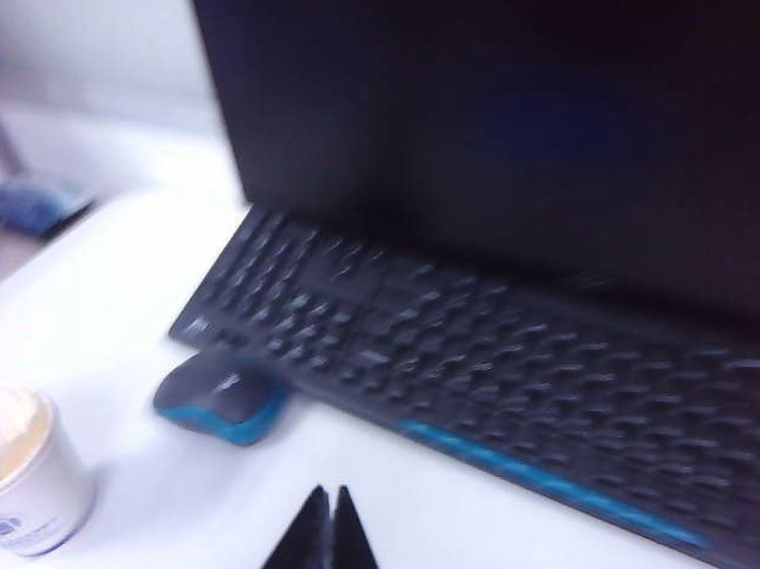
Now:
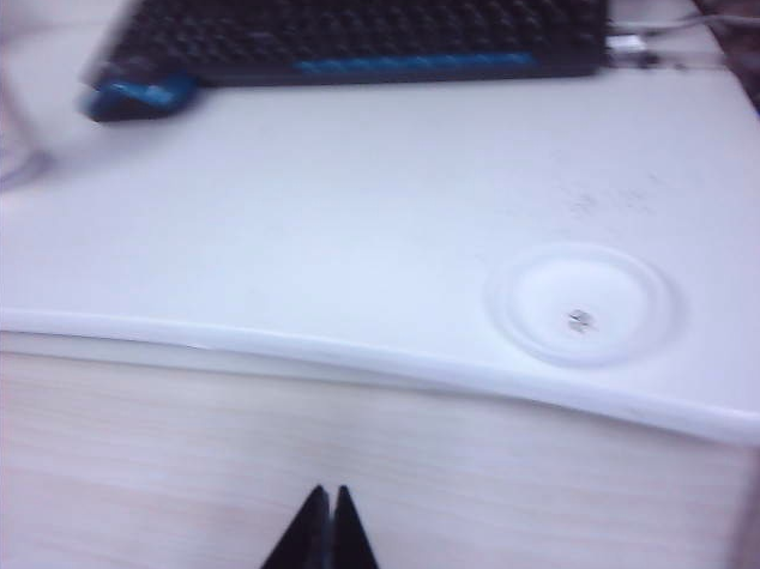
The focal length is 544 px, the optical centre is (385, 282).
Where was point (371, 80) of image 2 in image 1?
[493, 472]
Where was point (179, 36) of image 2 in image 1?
[283, 323]
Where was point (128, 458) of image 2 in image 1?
out of view
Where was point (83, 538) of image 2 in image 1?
out of view
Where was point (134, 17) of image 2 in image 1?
[242, 266]
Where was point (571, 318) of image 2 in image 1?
out of view
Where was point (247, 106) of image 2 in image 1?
[342, 453]
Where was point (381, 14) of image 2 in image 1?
[522, 384]
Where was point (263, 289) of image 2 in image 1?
out of view
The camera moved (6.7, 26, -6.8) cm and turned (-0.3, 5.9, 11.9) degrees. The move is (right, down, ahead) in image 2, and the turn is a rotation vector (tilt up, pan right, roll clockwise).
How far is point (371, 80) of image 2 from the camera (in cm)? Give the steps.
Same point in image 1: (493, 472)
Lens distortion: small
Without the rotation = (493, 472) rotated by (0.3, -5.9, -11.9) degrees = (472, 445)
Parallax in y = 445 - 80 = 365 px
Pixels from centre = 445 - 282 = 163 px
Depth = (focal length * move down - pixels from centre * move ahead) / parallax = (544 * 26 - 163 * (-6.8)) / 365 = (14144 - (-1108.4)) / 365 = 15252.4 / 365 = 41.8 cm
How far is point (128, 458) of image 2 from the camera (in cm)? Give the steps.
Same point in image 1: out of view, so can't triangulate
Estimated depth: about 28.5 cm
